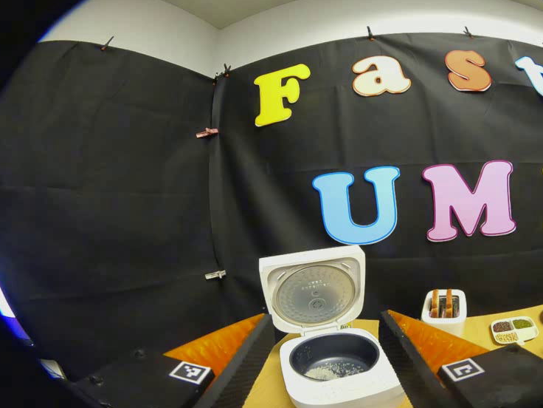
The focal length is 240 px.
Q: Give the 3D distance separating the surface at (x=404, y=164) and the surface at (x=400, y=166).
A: 1.9 cm
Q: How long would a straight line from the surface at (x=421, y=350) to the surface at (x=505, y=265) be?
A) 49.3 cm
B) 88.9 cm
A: B
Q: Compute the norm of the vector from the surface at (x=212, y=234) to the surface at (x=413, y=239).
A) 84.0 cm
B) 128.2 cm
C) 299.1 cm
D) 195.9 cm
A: A
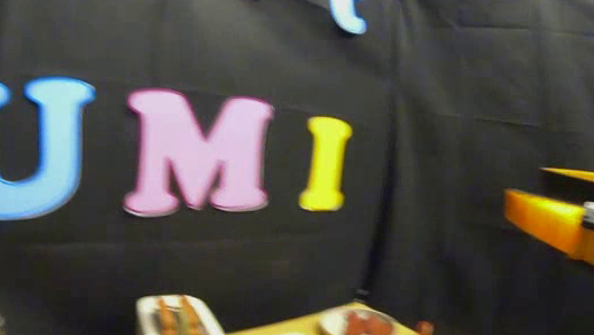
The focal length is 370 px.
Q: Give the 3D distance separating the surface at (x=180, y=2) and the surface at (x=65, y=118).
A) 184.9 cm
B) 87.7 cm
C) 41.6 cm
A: C
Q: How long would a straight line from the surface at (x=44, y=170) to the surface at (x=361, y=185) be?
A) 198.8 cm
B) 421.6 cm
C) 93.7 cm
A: C
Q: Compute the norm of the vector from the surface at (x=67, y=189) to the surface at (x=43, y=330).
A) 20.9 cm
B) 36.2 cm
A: B
